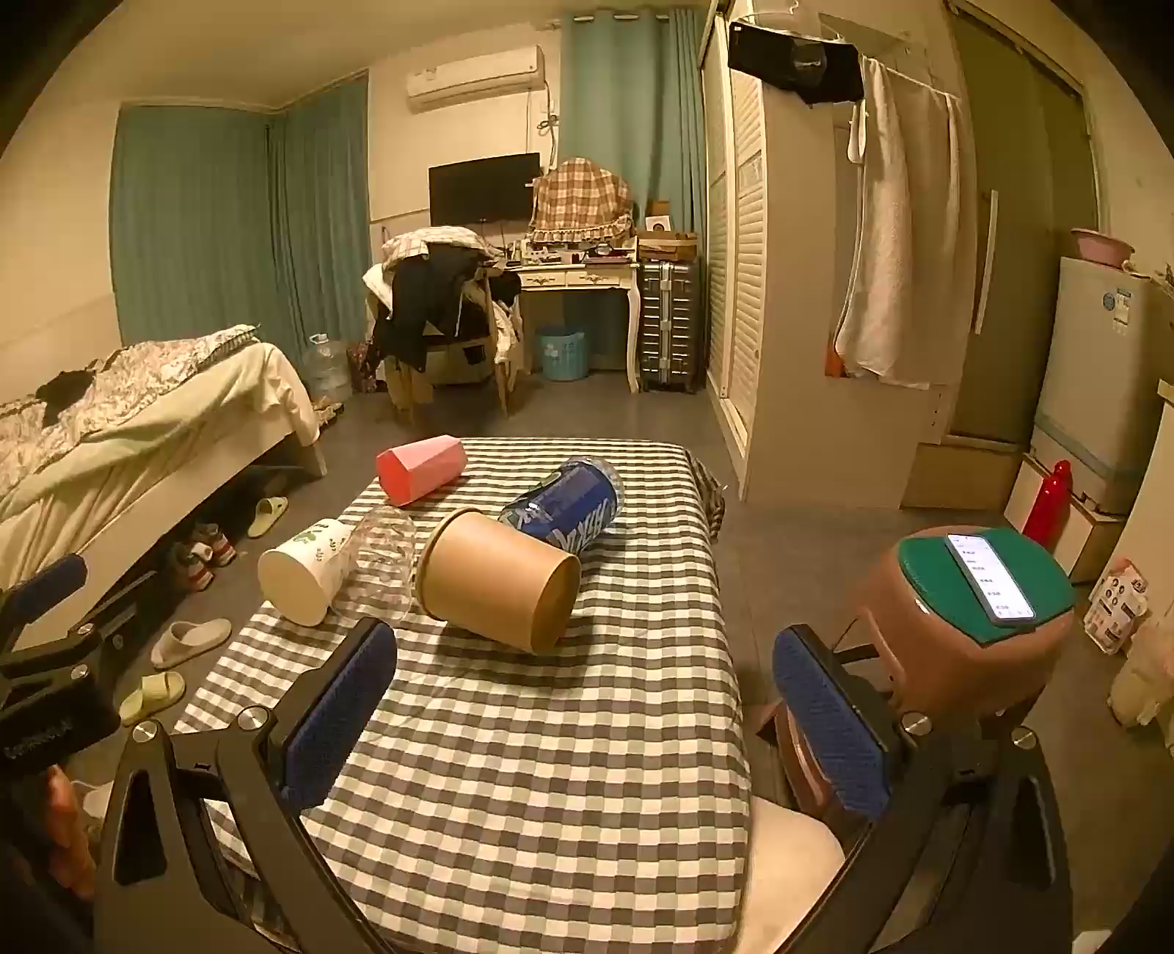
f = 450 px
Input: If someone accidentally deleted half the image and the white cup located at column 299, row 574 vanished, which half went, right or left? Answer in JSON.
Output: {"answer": "left"}
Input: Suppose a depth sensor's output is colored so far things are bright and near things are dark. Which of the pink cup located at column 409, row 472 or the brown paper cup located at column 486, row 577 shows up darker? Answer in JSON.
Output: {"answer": "the brown paper cup"}
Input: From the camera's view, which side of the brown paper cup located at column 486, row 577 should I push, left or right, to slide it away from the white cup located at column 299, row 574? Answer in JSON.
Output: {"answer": "left"}
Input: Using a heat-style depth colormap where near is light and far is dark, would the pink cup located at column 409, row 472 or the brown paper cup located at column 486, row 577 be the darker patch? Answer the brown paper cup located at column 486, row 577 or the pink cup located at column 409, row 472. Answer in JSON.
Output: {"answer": "the pink cup"}
